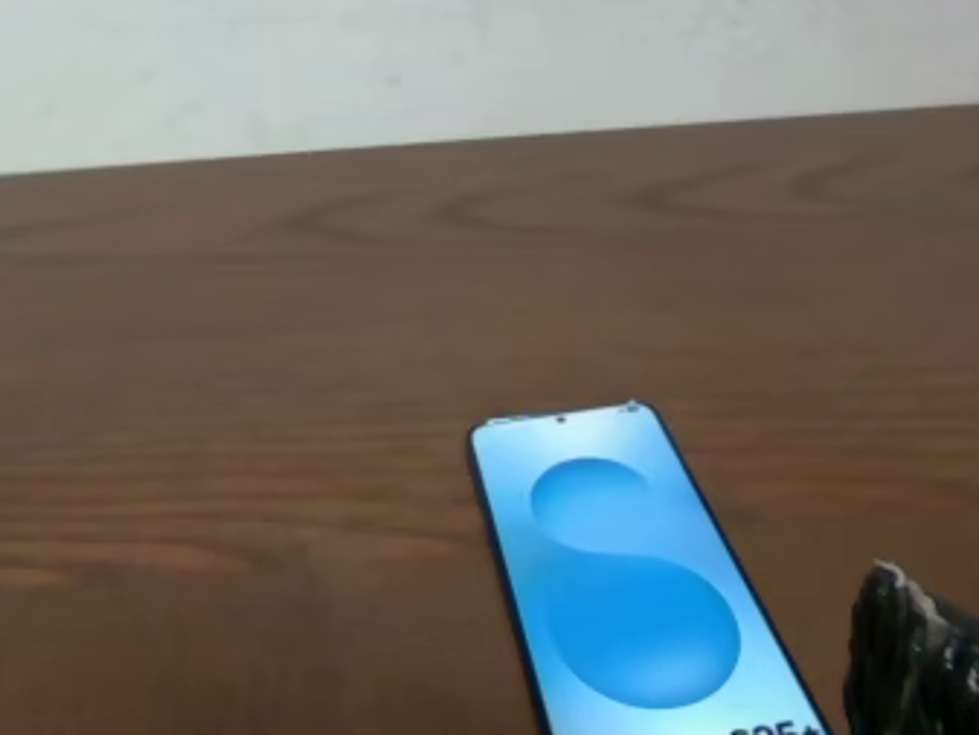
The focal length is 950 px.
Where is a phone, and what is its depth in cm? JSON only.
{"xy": [687, 733], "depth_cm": 25.5}
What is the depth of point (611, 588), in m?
0.298
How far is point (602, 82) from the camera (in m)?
0.609
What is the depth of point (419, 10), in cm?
57.8
